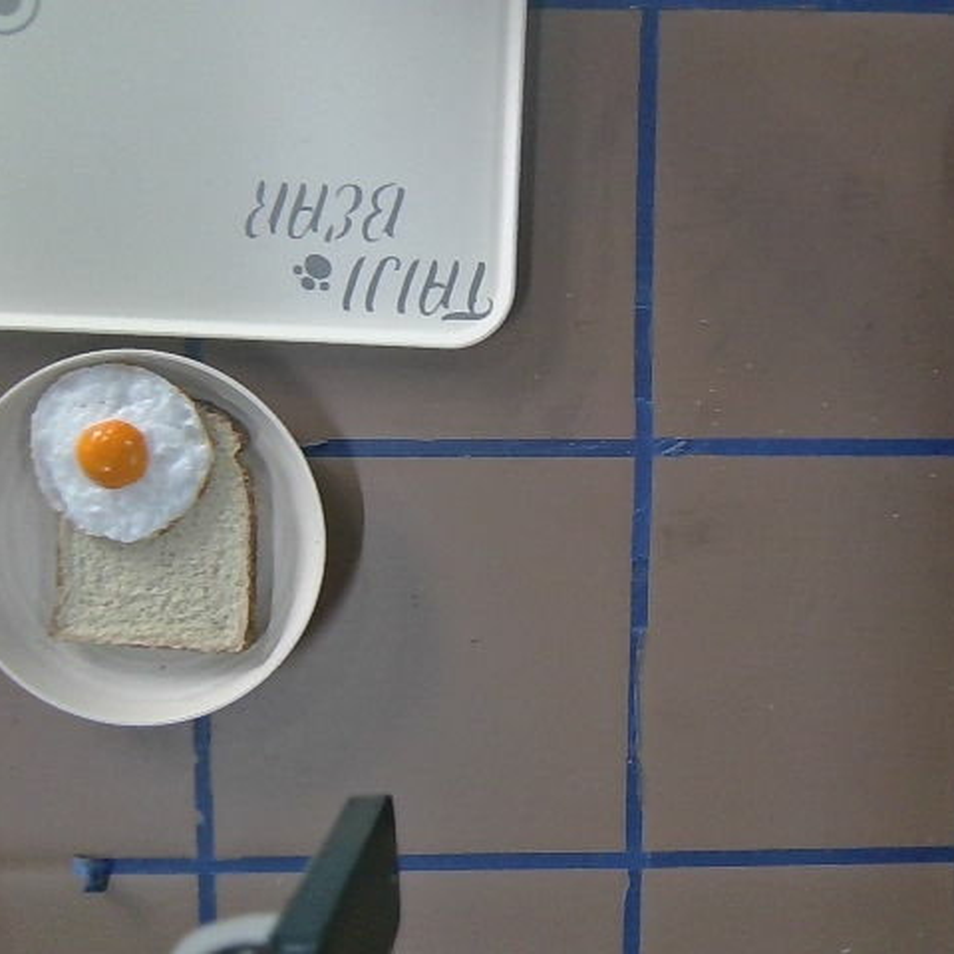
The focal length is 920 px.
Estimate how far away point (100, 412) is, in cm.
44.9
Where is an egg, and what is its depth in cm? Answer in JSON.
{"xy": [118, 446], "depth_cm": 44.7}
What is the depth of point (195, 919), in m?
0.507
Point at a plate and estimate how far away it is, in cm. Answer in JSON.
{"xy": [102, 684], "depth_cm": 47.3}
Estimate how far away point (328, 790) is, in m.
0.505
